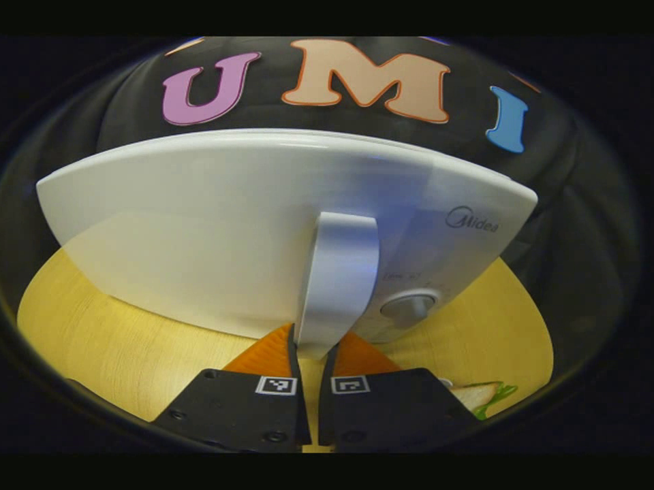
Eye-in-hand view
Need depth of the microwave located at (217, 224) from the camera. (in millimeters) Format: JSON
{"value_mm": 91}
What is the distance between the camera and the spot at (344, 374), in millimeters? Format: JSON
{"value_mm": 85}
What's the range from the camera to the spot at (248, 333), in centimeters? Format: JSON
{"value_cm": 18.3}
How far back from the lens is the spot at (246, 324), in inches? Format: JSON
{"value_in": 6.6}
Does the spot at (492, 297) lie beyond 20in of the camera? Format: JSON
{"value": false}
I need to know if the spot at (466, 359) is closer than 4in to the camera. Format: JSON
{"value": false}
